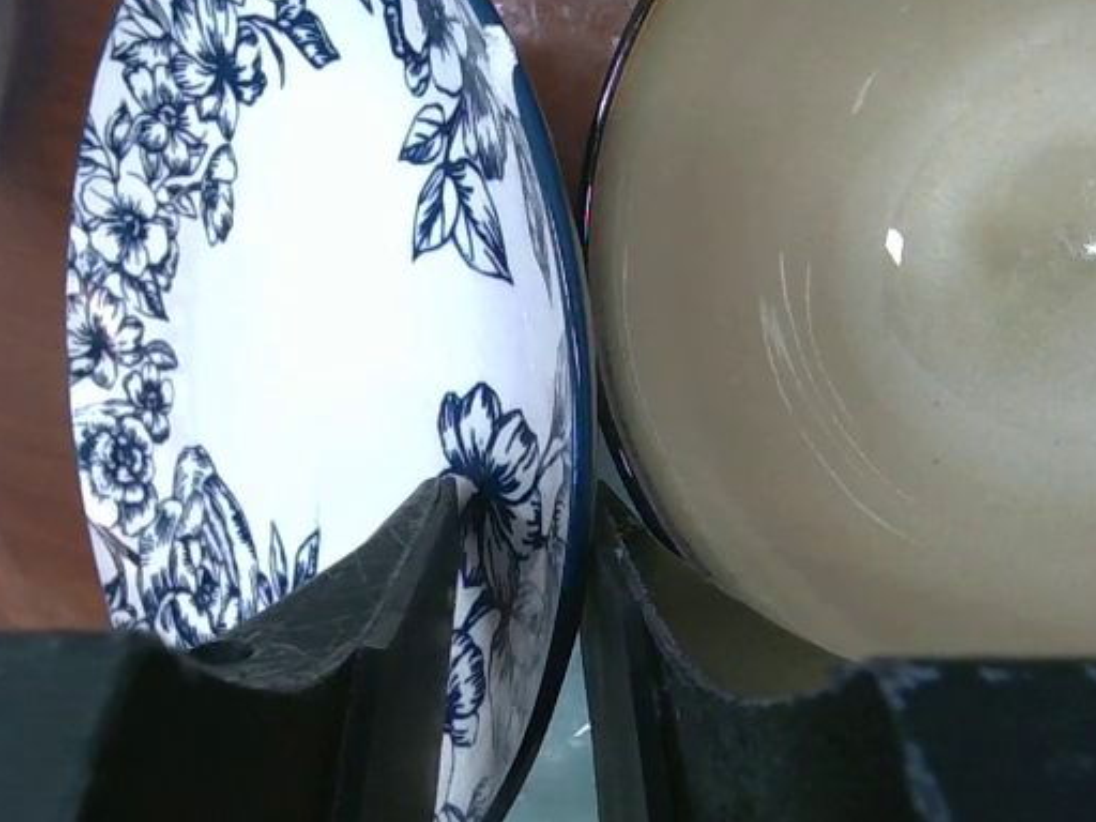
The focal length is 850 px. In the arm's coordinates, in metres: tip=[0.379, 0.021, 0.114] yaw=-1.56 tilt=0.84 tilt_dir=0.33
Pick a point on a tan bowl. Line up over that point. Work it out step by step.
Tan bowl: at (957, 283)
Going straight down, the gripper lands at: (512, 495)
Gap right in the image ≈ 0.072 m
Gap up in the image ≈ 0.037 m
Image right, in the arm's axes = (cos(yaw), sin(yaw)) = (cos(-1.56), sin(-1.56)) = (0.011, -1.000)
Image up, in the arm's axes = (-sin(yaw), cos(yaw)) = (1.000, 0.011)
Move = gap right · image right + gap up · image up = 0.072 · (0.011, -1.000) + 0.037 · (1.000, 0.011) = (0.038, -0.072) m
Goal = tip + move = (0.379, 0.021) + (0.038, -0.072) = (0.417, -0.051) m
Distance to move = √(0.038² + (-0.072)²) = 0.081 m
Already lined up (within 0.02 m)? 0.081 ≥ 0.02, so no
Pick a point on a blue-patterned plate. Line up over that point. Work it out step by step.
Blue-patterned plate: at (324, 290)
Going straight down, the gripper lands at: (512, 495)
Gap right in the image ≈ -0.056 m
Gap up in the image ≈ 0.038 m
Image right, in the arm's axes = (cos(yaw), sin(yaw)) = (cos(-1.56), sin(-1.56)) = (0.011, -1.000)
Image up, in the arm's axes = (-sin(yaw), cos(yaw)) = (1.000, 0.011)
Move = gap right · image right + gap up · image up = -0.056 · (0.011, -1.000) + 0.038 · (1.000, 0.011) = (0.037, 0.056) m
Goal = tip + move = (0.379, 0.021) + (0.037, 0.056) = (0.416, 0.077) m
Distance to move = √(0.037² + 0.056²) = 0.067 m
Already lined up (within 0.02 m)? 0.067 ≥ 0.02, so no
